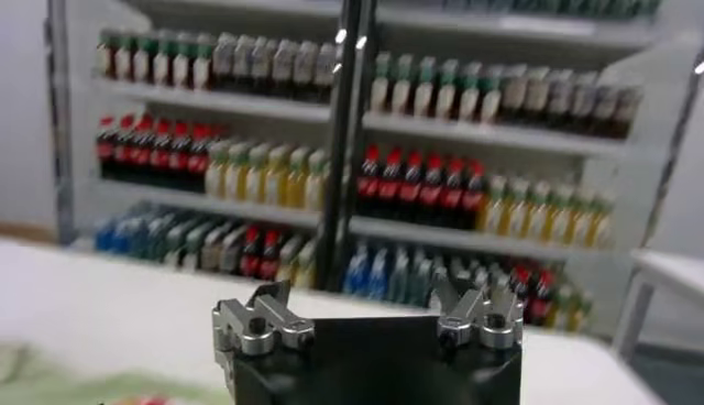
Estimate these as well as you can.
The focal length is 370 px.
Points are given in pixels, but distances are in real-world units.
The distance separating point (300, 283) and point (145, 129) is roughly 79 cm.
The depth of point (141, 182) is 133 cm.
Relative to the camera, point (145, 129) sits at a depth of 132 cm.
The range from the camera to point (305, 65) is 121 cm.
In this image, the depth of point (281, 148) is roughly 133 cm.
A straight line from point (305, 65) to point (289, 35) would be 30 cm long.
